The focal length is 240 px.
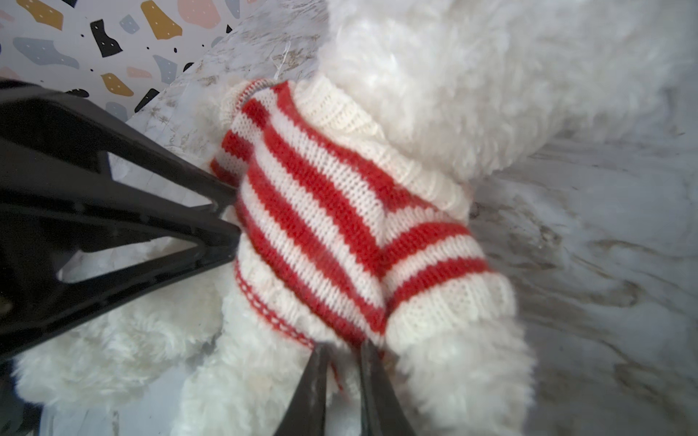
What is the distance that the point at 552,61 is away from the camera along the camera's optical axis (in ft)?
0.28

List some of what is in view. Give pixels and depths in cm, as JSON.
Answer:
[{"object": "red-and-white striped knit sweater", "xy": [320, 207], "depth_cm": 9.0}]

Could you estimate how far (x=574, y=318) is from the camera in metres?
0.11

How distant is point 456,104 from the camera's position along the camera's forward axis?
0.09 m

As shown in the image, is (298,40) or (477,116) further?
(298,40)

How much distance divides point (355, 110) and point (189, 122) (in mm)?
315

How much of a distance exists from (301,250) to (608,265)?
147 millimetres

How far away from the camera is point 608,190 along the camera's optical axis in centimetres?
13.1

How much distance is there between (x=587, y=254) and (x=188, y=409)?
0.19 metres

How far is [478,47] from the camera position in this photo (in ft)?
0.27

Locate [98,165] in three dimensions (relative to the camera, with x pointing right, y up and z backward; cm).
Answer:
(-10.6, 2.0, -10.6)

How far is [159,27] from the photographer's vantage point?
1.314 feet

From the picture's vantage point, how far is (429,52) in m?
0.08

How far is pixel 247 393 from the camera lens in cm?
9.2

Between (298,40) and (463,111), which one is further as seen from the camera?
(298,40)

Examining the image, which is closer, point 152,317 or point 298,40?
point 152,317

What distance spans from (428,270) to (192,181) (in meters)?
0.11

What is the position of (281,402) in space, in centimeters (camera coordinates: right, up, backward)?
(-2.3, -6.6, -9.2)
